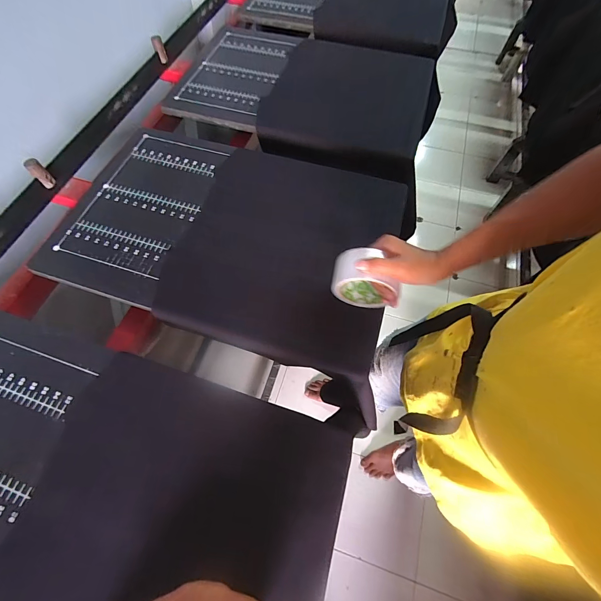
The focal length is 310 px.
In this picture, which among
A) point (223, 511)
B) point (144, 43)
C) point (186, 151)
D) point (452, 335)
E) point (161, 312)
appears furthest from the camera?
point (144, 43)

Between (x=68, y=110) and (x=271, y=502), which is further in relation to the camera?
(x=68, y=110)

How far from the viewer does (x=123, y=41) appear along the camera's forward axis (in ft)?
3.257

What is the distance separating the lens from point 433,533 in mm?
1046

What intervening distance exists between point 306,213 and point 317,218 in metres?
0.022

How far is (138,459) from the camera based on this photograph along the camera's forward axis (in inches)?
14.48

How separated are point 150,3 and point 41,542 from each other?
1.307 metres

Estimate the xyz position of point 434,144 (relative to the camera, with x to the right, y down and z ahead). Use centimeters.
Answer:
(75.3, -89.8, 186.5)

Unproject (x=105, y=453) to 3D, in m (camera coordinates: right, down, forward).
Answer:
(-0.251, 0.196, 0.375)

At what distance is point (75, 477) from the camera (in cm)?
36.4

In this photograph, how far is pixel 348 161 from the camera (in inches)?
27.22

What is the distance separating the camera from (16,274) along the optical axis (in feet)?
1.747

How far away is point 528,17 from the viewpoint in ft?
5.390

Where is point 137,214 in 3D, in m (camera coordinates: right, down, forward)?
(-0.310, -0.161, 0.564)

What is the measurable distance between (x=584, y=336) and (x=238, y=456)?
364 mm

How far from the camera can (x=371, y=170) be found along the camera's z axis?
68.8cm

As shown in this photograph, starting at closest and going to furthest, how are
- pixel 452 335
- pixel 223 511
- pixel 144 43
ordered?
1. pixel 223 511
2. pixel 452 335
3. pixel 144 43

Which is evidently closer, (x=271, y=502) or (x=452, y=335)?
(x=271, y=502)

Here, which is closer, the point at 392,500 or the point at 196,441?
the point at 196,441

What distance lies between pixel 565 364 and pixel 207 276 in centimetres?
46.0

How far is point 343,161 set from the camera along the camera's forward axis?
0.690m

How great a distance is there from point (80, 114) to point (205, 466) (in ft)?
4.548

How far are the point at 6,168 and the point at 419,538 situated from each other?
1.981 m
